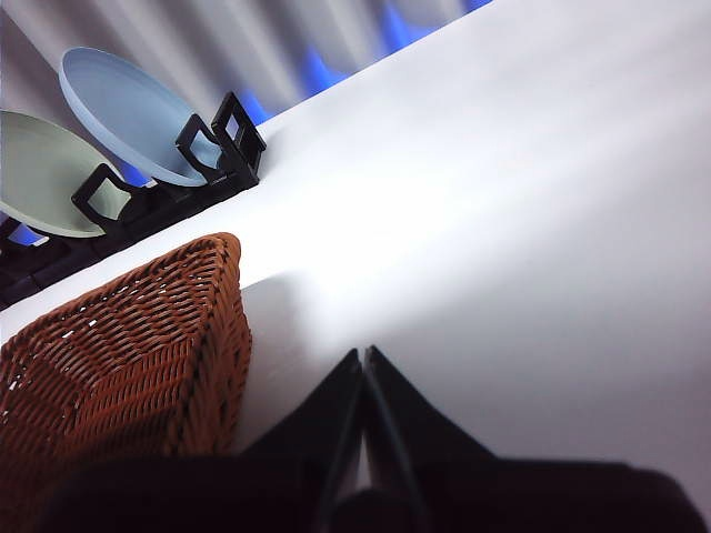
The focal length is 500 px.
### Which is closer to the camera if you compare the spot at pixel <141, 94> and the basket seen at <122, 355>?
basket seen at <122, 355>

### Which is closer to the camera if you compare the spot at pixel <368, 358> and the spot at pixel <170, 130>?
spot at pixel <368, 358>

### Which is closer to the camera if you compare the spot at pixel <426, 220> and the spot at pixel <504, 299>?
spot at pixel <504, 299>

### Which is closer to the camera if you compare the spot at pixel <500, 99> and the spot at pixel <254, 415>?
spot at pixel <254, 415>

### The spot at pixel <504, 299> and the basket seen at <122, 355>: distance? (in millimeters) Number only.
277

### How far does the spot at pixel <141, 94> sit from the spot at pixel <426, 220>? (in millimeters) Number only.
452

